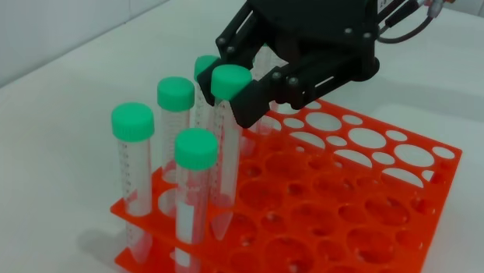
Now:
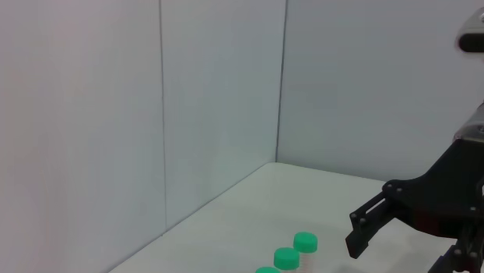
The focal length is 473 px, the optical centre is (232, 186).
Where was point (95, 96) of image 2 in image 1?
out of view
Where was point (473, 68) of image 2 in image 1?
out of view
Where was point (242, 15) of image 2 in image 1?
out of view
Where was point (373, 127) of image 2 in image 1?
out of view
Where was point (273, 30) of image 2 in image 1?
out of view
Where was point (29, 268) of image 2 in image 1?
out of view
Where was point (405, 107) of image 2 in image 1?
out of view
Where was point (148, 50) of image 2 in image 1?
out of view
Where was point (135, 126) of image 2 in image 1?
out of view
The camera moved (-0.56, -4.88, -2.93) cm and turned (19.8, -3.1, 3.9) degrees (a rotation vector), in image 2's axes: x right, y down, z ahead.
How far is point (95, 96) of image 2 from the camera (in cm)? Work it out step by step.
In image 1: out of view, so can't triangulate
Depth ≈ 48.3 cm
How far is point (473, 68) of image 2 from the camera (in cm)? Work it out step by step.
In image 1: out of view, so can't triangulate
Depth ≈ 75.4 cm
